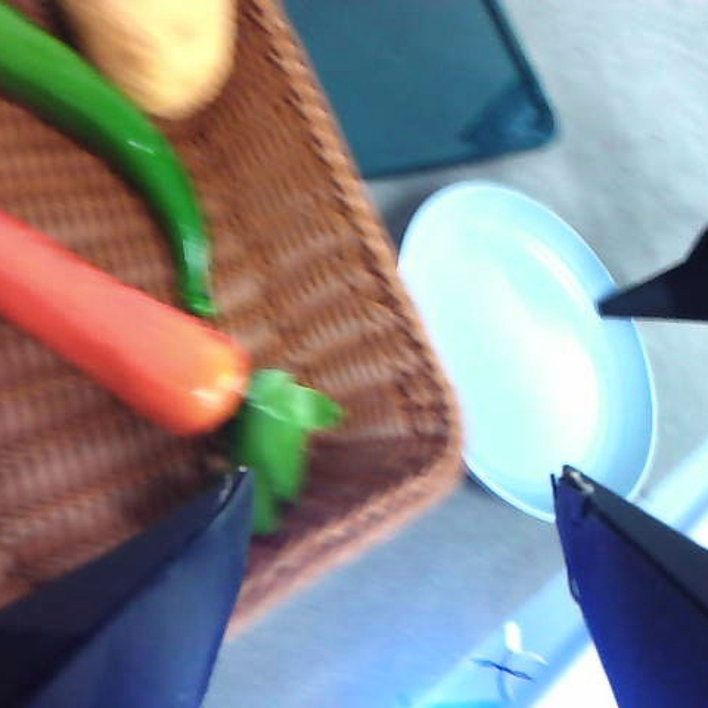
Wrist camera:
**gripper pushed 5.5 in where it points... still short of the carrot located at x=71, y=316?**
no

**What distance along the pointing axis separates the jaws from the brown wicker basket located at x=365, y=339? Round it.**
6 in

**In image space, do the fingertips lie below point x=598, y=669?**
no

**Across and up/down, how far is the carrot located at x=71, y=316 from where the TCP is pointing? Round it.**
left: 4 in / up: 0 in

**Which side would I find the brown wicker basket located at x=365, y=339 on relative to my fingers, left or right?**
left

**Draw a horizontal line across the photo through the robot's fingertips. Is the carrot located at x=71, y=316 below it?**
no

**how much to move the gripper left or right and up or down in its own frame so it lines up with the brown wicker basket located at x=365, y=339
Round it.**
left: 1 in / down: 1 in

